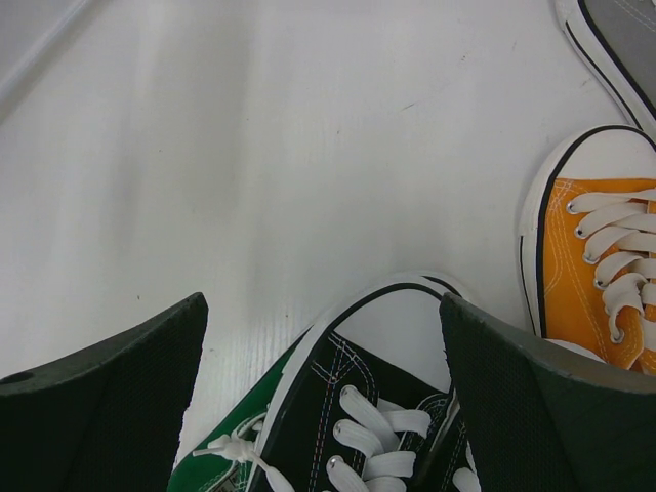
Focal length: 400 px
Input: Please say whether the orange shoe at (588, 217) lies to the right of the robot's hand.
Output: Yep
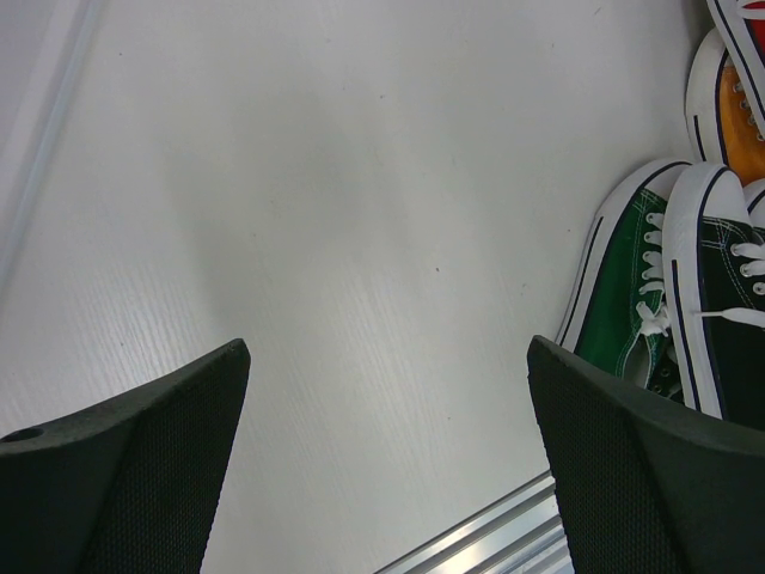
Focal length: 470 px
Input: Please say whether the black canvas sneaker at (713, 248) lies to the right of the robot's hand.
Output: Yep
